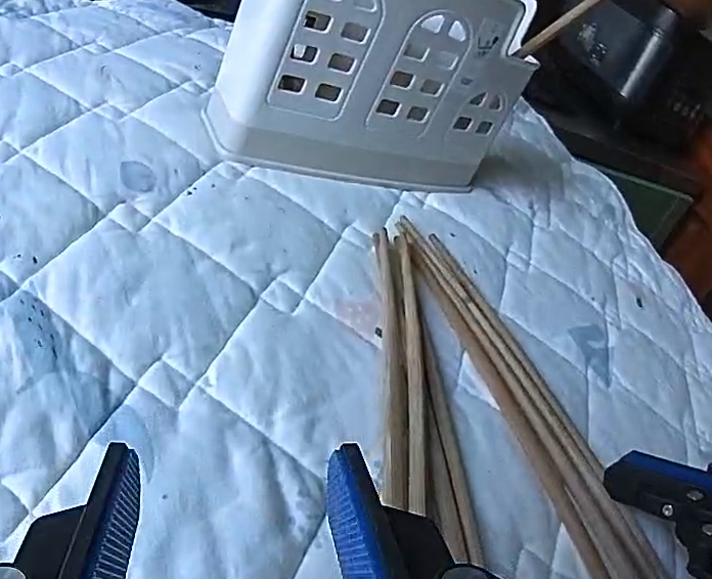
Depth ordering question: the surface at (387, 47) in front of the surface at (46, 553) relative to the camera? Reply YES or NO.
NO.

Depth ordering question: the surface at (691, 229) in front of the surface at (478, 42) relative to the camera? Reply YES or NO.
NO.

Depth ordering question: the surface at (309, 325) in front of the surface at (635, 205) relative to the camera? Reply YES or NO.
YES.

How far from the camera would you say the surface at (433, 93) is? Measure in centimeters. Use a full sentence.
The surface at (433, 93) has a depth from the camera of 36.7 cm.

